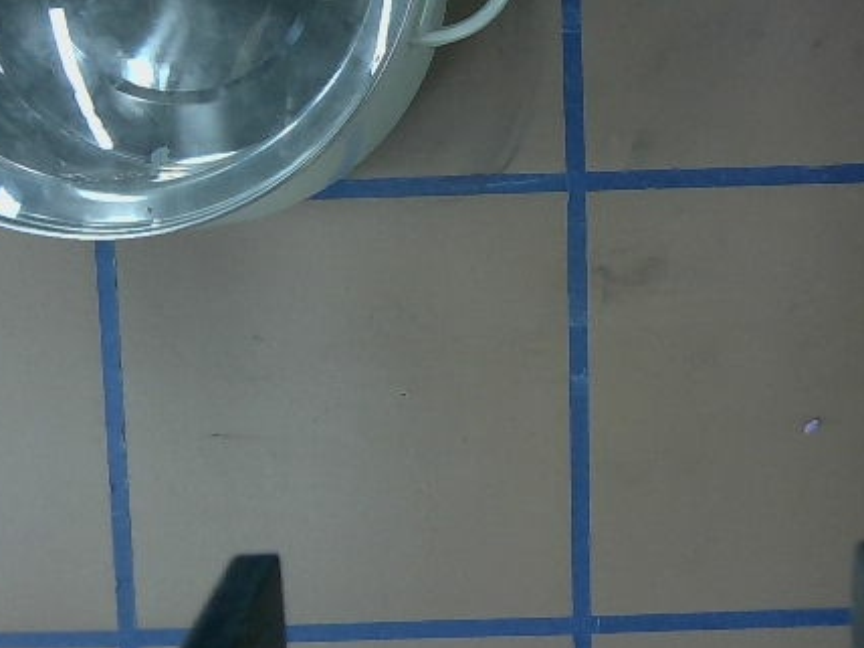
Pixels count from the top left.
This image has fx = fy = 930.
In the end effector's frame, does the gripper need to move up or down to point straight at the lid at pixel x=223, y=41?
Up.

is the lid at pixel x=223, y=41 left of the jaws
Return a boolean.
True

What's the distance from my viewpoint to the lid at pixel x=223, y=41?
14.8 inches.

